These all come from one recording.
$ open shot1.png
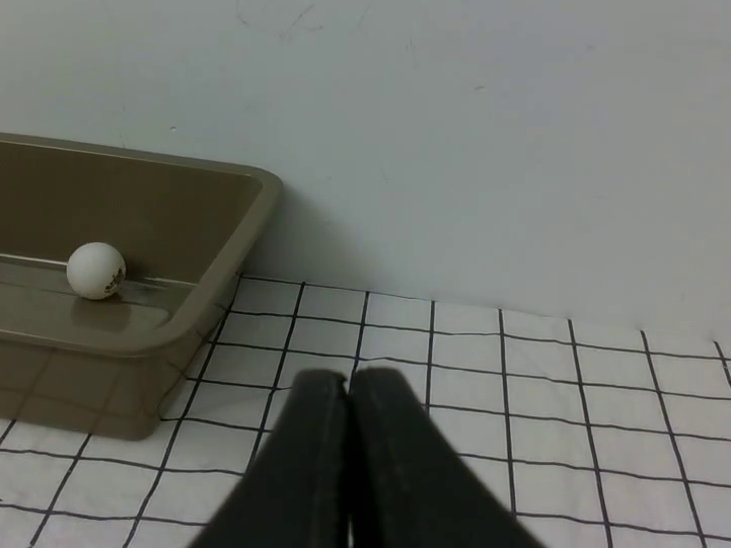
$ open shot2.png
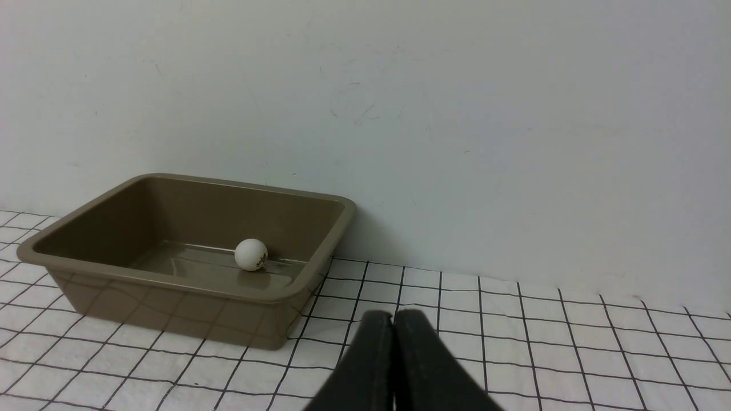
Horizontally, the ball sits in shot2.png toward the left.
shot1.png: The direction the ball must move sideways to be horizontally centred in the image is right.
